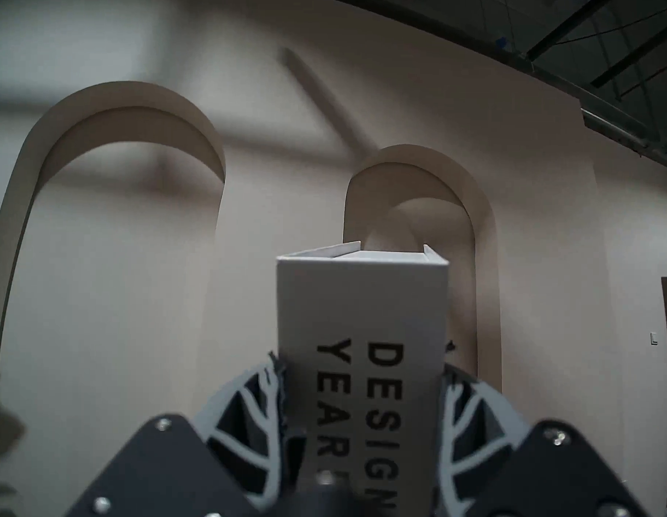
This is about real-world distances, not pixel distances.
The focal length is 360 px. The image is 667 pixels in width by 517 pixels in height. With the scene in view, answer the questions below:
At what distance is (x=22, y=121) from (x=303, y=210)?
3.834ft

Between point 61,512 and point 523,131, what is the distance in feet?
9.37

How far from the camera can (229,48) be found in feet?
5.07

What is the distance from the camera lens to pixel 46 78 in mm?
1282

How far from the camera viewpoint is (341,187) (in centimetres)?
152.6

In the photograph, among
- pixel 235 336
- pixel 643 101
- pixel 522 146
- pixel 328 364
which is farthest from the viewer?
pixel 643 101

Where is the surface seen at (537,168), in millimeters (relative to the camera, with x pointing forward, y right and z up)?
(1900, 1158, 517)

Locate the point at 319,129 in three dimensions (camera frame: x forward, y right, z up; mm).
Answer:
(1566, -67, 567)

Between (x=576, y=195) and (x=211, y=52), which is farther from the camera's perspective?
(x=576, y=195)

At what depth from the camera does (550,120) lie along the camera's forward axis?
204.6 centimetres

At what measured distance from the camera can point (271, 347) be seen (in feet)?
4.22

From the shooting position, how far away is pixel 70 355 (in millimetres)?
1266

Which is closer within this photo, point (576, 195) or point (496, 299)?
point (496, 299)

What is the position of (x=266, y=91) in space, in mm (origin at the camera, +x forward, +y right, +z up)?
(1540, -299, 728)

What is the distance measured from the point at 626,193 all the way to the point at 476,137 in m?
1.68

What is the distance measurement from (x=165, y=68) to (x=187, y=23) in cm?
27.6

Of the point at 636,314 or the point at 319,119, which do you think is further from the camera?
the point at 636,314

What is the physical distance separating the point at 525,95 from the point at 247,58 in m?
1.65

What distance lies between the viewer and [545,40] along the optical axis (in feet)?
5.53

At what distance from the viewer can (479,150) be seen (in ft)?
5.92

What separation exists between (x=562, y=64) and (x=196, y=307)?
395.7cm

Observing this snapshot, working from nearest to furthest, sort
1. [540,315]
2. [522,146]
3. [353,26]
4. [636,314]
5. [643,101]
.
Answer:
[540,315] < [353,26] < [522,146] < [636,314] < [643,101]

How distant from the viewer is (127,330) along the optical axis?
134.2cm
